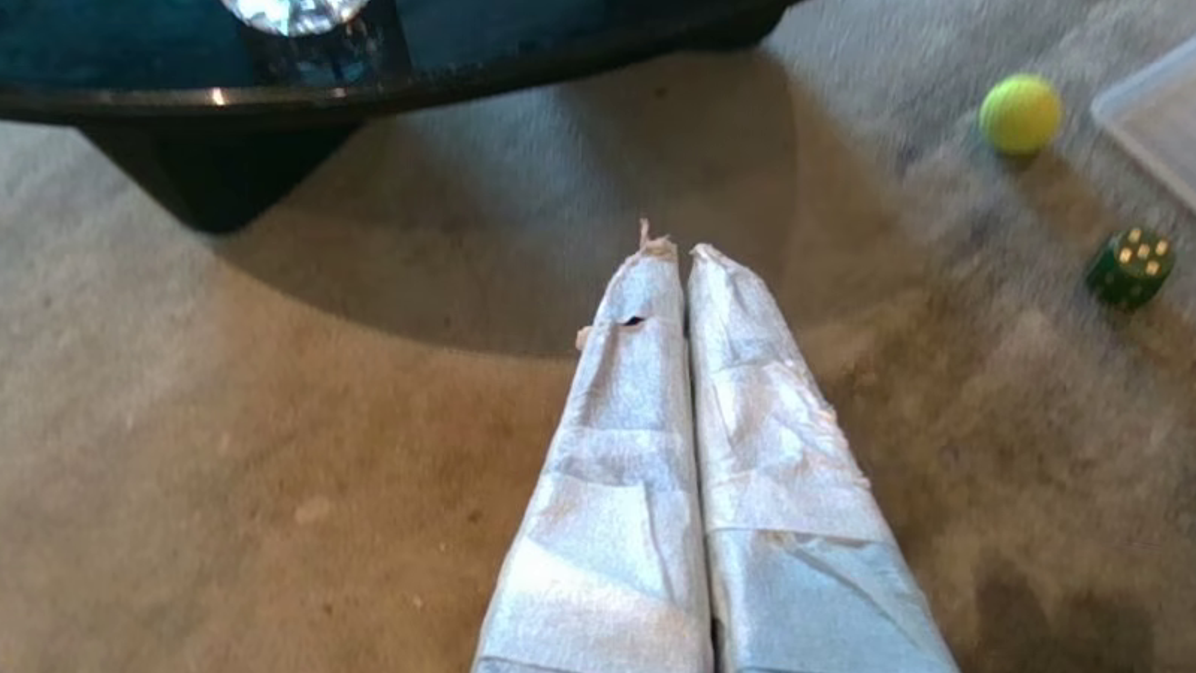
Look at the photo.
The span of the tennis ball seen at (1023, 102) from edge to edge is 7 cm.
